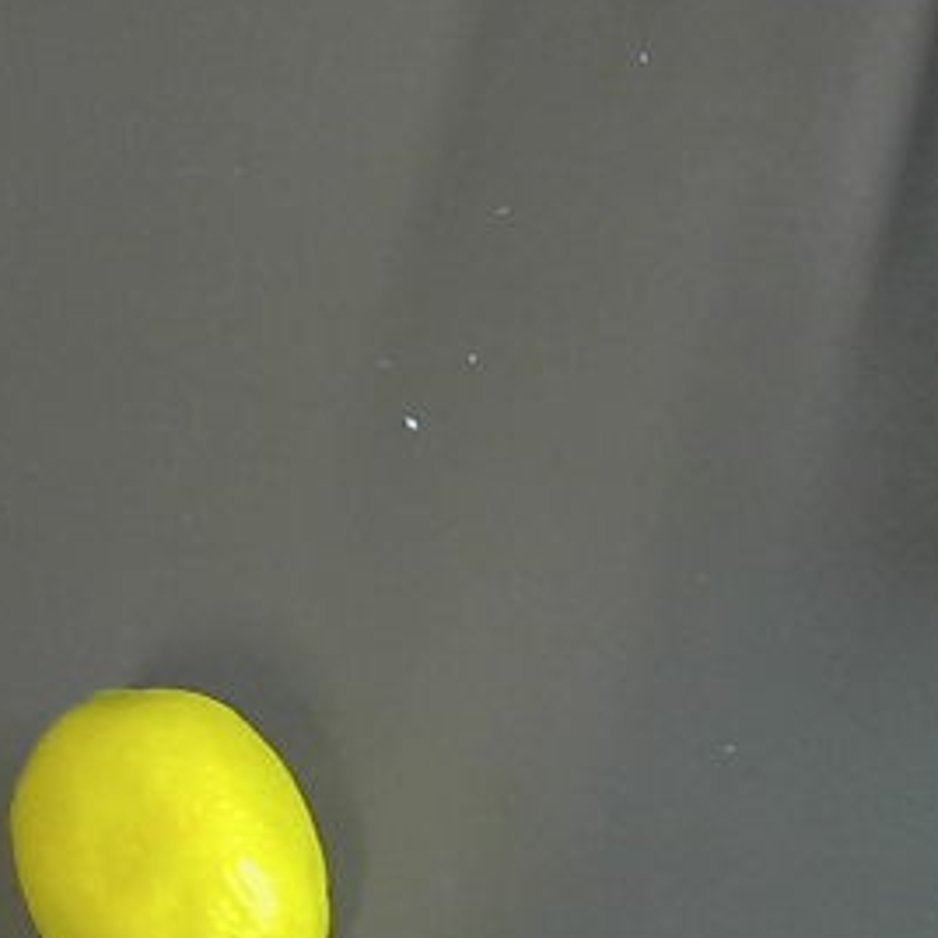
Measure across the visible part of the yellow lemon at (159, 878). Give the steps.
True span ≈ 6.5 cm
Edge pixels: (19, 878), (323, 878)
Span in pixels = 323 − 19 = 304 px
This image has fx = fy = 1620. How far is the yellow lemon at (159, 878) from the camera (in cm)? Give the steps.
Distance = focal length × true span ÷ span in pixels = 1620 × 6.5 ÷ 304 = 34.6 cm
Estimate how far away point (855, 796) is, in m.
0.388
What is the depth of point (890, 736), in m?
0.390
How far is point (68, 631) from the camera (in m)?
0.425
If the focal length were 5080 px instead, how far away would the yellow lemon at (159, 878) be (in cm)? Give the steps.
Distance = focal length × true span ÷ span in pixels = 5080 × 6.5 ÷ 304 = 108.6 cm
